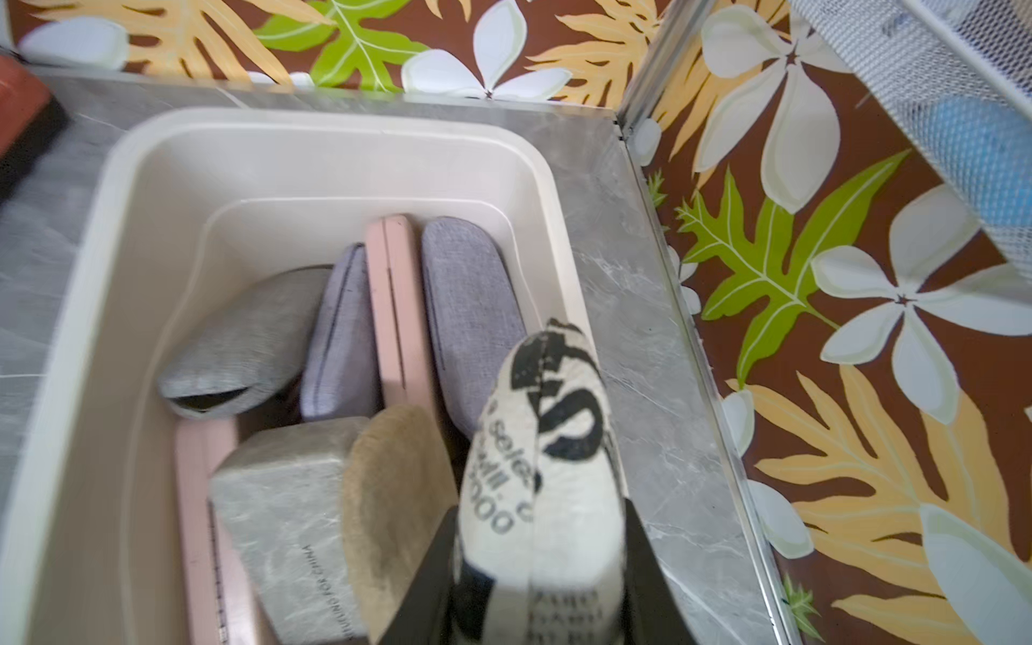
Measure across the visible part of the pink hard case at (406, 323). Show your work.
Real size ≈ 3.2 cm
Opposite edges: (374, 328), (426, 321)
Size in the image = sqrt((426 - 374)^2 + (328 - 321)^2) = 52 px
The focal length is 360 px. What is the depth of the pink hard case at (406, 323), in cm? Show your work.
Distance from the camera = focal length * real size / size in the image = 360 * 3.2 / 52 = 22.2 cm
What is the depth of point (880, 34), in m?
0.204
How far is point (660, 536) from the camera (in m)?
0.341
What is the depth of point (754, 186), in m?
0.390
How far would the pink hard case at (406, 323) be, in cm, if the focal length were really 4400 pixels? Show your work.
Distance from the camera = focal length * real size / size in the image = 4400 * 3.2 / 52 = 270.8 cm
